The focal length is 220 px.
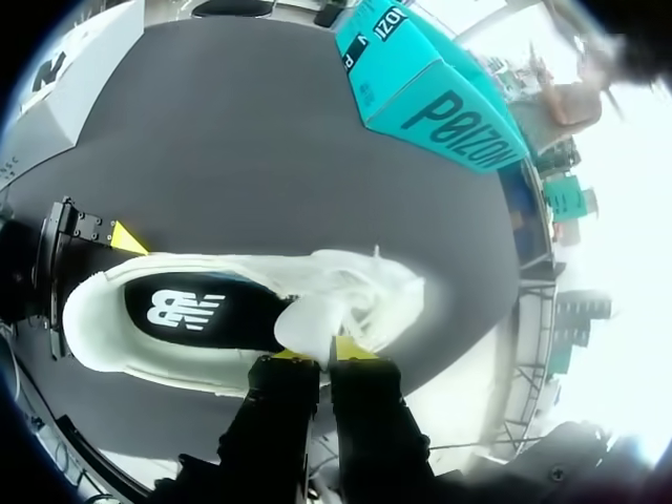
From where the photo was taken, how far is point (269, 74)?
0.744 ft

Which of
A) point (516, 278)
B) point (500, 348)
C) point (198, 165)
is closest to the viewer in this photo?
point (198, 165)

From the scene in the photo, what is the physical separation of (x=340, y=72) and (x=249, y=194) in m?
0.281

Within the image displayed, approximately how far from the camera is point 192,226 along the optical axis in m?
0.175

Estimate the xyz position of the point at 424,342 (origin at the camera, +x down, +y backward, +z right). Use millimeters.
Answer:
(129, -283, 139)

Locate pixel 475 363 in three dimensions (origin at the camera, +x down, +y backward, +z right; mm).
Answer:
(1048, -1591, 1397)

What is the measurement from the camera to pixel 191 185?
0.582ft

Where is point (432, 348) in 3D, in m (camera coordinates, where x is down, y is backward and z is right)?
(0.142, -0.289, 0.156)

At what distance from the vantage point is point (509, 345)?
204.5 centimetres

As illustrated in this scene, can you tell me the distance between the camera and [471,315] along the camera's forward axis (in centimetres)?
35.0

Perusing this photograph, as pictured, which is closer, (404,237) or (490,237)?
(404,237)

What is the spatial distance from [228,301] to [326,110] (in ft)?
0.868

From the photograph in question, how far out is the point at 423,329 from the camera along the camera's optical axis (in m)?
0.284

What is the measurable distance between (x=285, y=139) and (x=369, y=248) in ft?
0.526

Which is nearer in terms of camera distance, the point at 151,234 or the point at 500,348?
the point at 151,234

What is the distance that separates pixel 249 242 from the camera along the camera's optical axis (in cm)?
19.8

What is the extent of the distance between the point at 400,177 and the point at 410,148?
0.247 feet

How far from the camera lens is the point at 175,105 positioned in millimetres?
169

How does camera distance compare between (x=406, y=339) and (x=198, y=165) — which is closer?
(x=198, y=165)

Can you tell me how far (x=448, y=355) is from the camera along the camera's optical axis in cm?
30.9

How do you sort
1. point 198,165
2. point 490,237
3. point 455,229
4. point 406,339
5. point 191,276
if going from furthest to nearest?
point 490,237
point 455,229
point 406,339
point 198,165
point 191,276

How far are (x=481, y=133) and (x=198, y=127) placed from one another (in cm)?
42.0

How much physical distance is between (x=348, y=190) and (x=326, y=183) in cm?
2.9
